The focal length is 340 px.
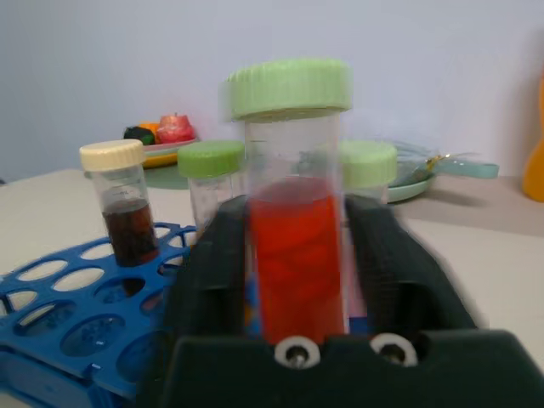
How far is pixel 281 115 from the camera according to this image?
0.083 meters

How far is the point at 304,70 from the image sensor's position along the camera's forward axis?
78 mm

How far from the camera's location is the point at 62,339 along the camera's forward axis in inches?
5.86

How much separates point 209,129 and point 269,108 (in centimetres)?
67.9

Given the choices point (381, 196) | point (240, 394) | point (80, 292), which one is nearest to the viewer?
point (240, 394)

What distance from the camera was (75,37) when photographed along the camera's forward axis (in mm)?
819

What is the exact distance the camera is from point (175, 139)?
27.78 inches

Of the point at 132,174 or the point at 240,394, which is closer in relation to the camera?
the point at 240,394

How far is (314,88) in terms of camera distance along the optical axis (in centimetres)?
7.9

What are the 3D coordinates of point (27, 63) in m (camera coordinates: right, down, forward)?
(-0.668, -0.390, 0.927)

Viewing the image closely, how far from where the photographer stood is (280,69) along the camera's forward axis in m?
0.078

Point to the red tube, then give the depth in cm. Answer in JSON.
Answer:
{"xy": [297, 256], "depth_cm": 10.1}

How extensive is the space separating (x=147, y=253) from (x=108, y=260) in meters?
0.031

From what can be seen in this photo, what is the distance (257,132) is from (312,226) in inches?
1.23

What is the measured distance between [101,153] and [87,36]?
0.798 m

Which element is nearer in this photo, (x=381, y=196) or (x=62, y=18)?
(x=381, y=196)

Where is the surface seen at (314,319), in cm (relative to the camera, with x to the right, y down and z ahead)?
(1.5, 3.7, 10.7)

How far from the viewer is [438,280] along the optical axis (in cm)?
7.1
